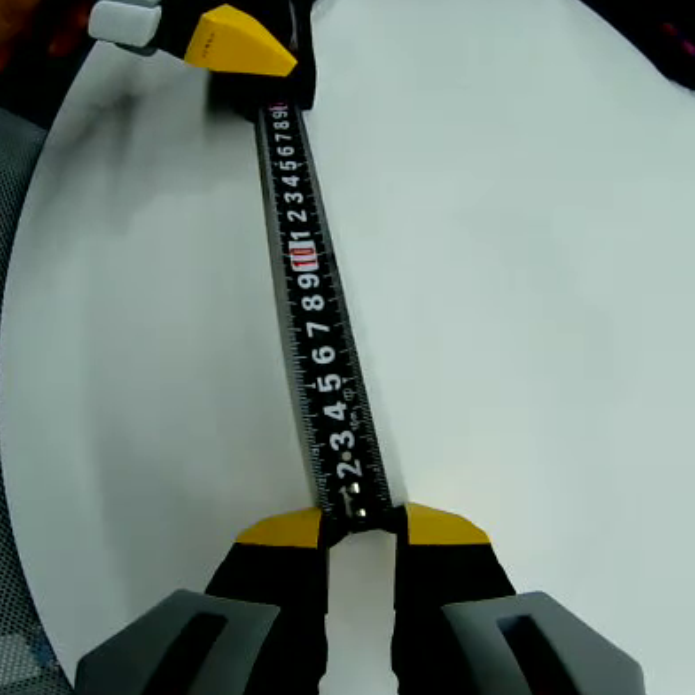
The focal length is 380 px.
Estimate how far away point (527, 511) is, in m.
0.12
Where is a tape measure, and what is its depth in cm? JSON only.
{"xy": [325, 373], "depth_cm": 12.0}
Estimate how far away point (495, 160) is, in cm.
17.2
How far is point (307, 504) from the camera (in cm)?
12.5
